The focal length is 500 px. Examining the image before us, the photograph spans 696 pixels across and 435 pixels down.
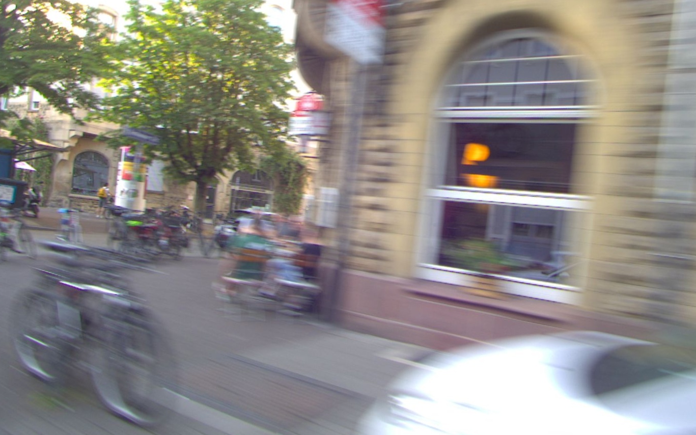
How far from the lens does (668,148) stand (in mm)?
4565

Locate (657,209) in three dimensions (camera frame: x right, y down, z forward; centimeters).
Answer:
(288, -7, 453)

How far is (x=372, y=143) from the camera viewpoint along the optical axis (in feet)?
20.8

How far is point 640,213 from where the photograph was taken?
4.63 metres

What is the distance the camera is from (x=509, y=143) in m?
10.4

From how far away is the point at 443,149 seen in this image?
20.8ft

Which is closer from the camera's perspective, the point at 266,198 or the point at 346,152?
the point at 346,152

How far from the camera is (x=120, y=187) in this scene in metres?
25.8

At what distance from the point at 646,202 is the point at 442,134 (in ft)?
8.15

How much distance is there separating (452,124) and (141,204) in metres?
23.2

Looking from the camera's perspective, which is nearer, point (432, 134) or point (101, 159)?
point (432, 134)

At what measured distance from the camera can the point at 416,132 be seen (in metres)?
6.01

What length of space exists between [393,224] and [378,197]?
396 mm

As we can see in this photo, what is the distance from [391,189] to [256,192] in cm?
2844

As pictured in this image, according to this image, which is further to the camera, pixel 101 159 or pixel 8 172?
pixel 101 159

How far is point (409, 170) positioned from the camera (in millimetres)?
6034

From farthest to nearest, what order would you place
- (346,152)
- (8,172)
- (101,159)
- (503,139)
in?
(101,159) > (8,172) > (503,139) > (346,152)

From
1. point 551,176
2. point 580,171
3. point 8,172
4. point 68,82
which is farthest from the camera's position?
point 8,172

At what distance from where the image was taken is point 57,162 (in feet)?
95.9

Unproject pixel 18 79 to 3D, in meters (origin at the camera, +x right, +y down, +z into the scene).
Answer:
(-9.75, -3.91, 15.73)

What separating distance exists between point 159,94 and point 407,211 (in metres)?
18.6

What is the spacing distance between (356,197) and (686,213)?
3698 millimetres

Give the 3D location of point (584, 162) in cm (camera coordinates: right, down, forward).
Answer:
(273, -60, 566)
